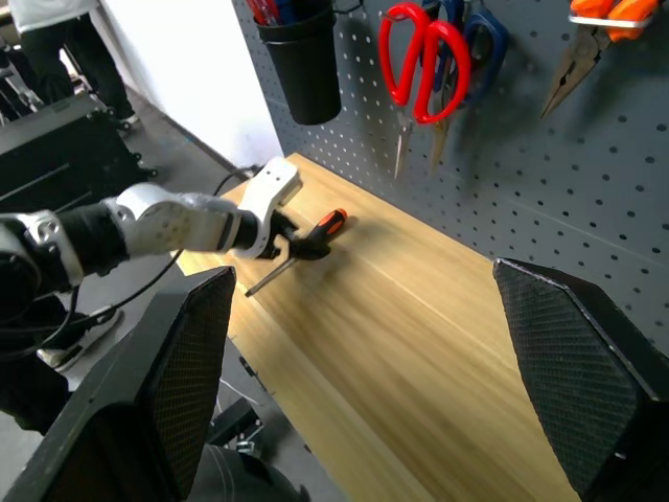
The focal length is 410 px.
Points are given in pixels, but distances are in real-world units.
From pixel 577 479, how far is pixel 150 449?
0.236ft

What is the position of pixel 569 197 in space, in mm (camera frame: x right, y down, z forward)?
(220, -49, 373)

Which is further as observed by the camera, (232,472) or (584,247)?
(232,472)

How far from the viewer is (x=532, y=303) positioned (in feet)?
0.279

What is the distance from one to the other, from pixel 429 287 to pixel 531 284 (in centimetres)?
40.8

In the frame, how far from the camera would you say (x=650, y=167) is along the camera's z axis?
0.983ft

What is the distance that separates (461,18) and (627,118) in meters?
0.143

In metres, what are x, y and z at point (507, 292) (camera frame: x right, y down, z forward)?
(0.043, 0.010, 0.098)

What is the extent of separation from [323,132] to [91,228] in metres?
0.428

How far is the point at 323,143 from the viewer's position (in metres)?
0.705

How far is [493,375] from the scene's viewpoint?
1.279ft

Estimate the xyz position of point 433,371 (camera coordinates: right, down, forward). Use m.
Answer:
(0.104, 0.121, 0.409)

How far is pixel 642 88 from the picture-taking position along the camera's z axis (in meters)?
0.269

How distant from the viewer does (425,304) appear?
46.8 centimetres

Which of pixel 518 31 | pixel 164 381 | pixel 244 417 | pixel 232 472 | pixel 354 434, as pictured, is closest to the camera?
pixel 164 381

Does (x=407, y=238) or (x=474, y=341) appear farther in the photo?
(x=407, y=238)

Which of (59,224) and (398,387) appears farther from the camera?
(398,387)

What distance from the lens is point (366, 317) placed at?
1.568 feet

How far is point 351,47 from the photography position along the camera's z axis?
0.487 meters

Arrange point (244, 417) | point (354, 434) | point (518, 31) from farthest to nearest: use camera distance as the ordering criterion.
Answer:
point (244, 417), point (354, 434), point (518, 31)

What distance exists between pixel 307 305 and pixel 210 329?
43.1cm

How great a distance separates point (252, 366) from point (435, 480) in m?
0.226

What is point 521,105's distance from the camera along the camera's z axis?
1.160ft
